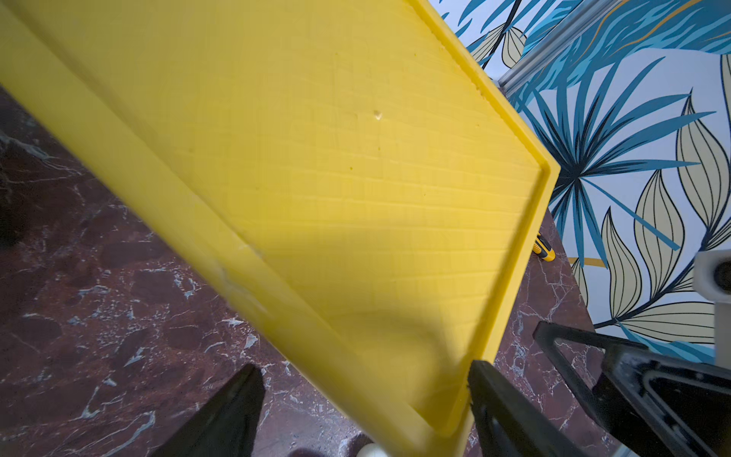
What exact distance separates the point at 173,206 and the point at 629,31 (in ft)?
2.467

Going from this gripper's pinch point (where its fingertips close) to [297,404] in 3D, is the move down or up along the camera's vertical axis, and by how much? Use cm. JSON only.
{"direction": "down", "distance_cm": 12.4}

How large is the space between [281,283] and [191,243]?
26 mm

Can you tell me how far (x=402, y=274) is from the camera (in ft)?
0.328

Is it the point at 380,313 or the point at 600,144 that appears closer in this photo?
the point at 380,313

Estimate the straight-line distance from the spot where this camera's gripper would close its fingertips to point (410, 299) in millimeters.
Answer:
30

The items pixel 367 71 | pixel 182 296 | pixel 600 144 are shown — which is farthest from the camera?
pixel 600 144

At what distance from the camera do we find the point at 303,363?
7.5cm

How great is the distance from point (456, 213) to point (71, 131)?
5.21 inches

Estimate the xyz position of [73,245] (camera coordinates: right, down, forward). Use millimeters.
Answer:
(-261, 15, 228)

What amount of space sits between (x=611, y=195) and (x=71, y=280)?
823mm

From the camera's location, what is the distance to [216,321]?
0.258 meters

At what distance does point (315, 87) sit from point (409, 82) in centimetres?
5.4

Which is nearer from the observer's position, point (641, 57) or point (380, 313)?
point (380, 313)

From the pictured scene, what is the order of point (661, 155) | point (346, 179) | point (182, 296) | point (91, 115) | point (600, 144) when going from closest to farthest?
1. point (91, 115)
2. point (346, 179)
3. point (182, 296)
4. point (661, 155)
5. point (600, 144)

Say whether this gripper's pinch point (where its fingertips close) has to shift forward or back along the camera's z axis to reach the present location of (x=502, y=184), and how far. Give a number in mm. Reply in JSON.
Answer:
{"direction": "forward", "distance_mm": 47}

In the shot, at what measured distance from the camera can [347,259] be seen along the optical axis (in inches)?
3.62

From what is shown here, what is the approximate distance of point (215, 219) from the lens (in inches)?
2.86

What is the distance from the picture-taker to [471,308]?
0.110 meters

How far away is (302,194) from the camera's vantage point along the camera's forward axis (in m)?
0.091

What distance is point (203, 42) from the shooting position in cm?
8.9

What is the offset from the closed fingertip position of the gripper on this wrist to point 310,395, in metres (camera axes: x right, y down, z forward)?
(-0.059, 0.119, 0.180)

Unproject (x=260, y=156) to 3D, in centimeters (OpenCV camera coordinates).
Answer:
(-3.6, -2.3, 8.8)

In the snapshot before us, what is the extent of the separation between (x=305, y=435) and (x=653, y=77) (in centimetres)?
75.2

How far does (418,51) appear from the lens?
0.142 m

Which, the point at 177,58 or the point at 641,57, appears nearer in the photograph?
the point at 177,58

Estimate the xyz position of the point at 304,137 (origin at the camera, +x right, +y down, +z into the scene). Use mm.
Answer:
(-23, -32, 97)
